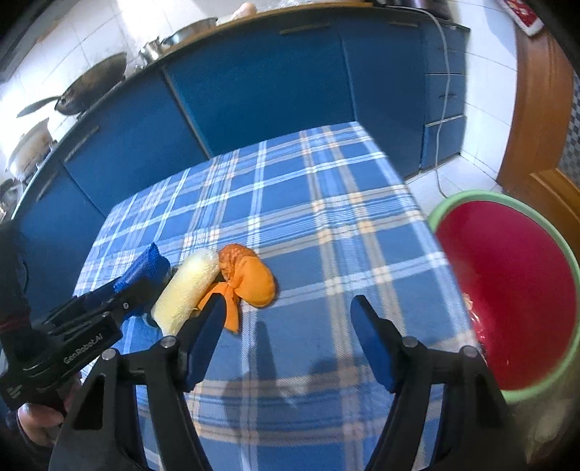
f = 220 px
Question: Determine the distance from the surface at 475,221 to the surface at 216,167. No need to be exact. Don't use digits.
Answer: Thirty-nine centimetres.

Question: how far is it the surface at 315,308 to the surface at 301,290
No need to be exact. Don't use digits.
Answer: Two centimetres.

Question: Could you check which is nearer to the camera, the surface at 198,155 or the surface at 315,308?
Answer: The surface at 315,308.

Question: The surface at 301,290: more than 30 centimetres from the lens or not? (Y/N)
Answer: N.

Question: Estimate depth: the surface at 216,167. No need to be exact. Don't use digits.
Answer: Thirty-four centimetres.

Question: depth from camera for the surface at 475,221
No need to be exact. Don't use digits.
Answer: Twenty-two centimetres.

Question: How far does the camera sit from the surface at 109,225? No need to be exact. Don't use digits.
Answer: Thirty-seven centimetres.

